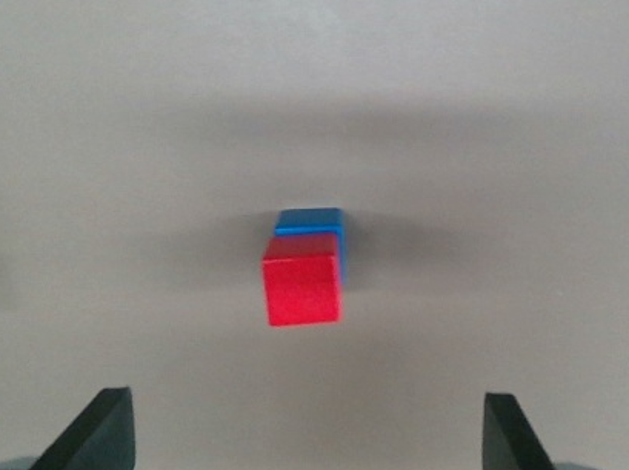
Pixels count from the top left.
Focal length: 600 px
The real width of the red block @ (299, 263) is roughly 5cm.
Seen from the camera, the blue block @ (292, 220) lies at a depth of 46cm.
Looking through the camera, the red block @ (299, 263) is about 39cm away.
